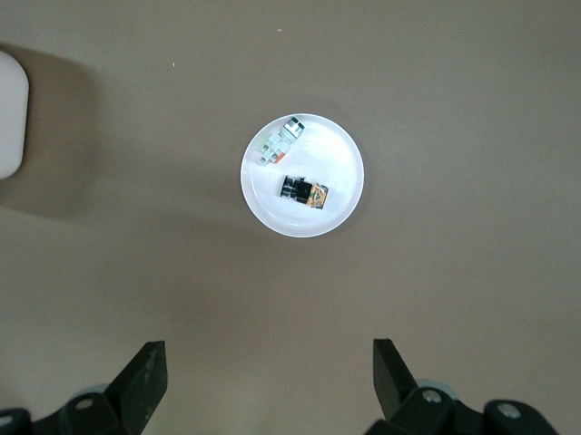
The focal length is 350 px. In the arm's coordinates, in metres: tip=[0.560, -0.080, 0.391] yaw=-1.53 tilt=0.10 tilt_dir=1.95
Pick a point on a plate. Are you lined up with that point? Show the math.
Plate: at (323, 156)
Where the gripper would land: (306, 220)
Offset right in the image ~ 0.027 m
Offset up in the image ~ 0.097 m
Image right, in the arm's axes = (cos(yaw), sin(yaw)) = (cos(-1.53), sin(-1.53)) = (0.041, -0.999)
Image up, in the arm's axes = (-sin(yaw), cos(yaw)) = (0.999, 0.041)
Move = offset right * image right + offset up * image up = 0.027 * (0.041, -0.999) + 0.097 * (0.999, 0.041) = (0.098, -0.023) m
Goal = tip + move = (0.560, -0.080) + (0.098, -0.023) = (0.658, -0.103) m
Distance to move = sqrt(0.098**2 + (-0.023)**2) = 0.101 m
Lined up (within 0.02 m)? 0.101 >= 0.02, so no
